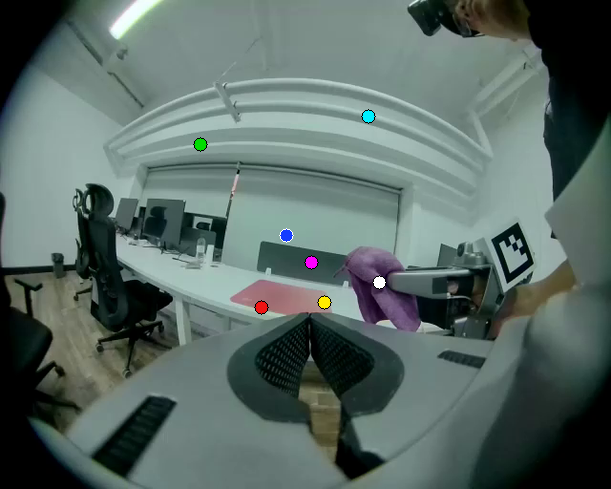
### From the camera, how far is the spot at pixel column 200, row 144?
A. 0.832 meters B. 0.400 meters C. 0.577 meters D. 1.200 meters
D

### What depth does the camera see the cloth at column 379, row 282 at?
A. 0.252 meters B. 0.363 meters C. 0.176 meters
C

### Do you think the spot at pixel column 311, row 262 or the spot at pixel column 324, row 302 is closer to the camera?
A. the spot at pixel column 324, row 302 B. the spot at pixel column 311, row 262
A

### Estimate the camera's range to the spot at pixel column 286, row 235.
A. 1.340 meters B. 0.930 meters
A

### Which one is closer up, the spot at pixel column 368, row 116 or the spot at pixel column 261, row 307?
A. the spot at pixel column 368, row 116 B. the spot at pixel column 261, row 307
B

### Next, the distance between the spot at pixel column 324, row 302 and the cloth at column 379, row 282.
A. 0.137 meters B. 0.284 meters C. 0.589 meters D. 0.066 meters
C

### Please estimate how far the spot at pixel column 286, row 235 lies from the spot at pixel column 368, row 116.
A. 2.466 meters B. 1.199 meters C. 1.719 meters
B

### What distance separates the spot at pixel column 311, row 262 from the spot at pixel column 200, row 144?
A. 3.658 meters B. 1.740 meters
B

